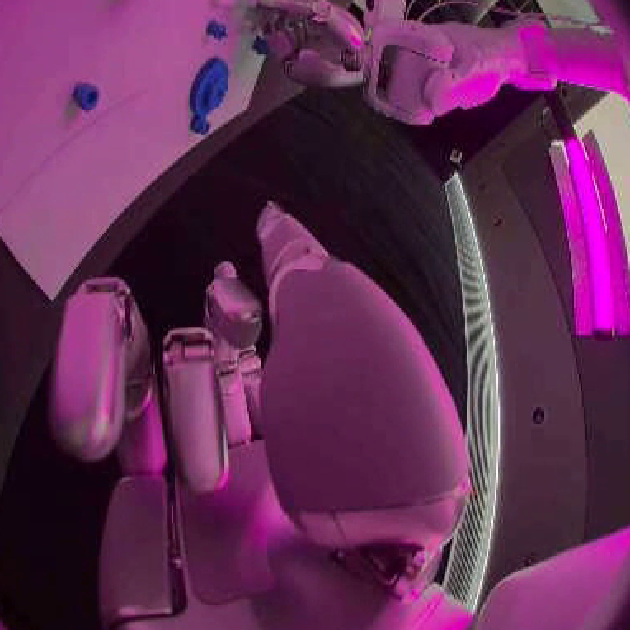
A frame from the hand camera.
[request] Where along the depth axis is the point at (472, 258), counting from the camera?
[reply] Somewhere near 1.71 metres.
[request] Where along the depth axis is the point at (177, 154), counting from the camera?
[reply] Somewhere near 0.22 metres.
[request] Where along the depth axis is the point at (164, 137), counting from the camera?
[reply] Somewhere near 0.18 metres.
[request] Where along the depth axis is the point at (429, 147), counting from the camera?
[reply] Somewhere near 2.31 metres.
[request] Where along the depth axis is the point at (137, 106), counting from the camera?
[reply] Somewhere near 0.12 metres.
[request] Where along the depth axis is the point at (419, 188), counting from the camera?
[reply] Somewhere near 1.74 metres.
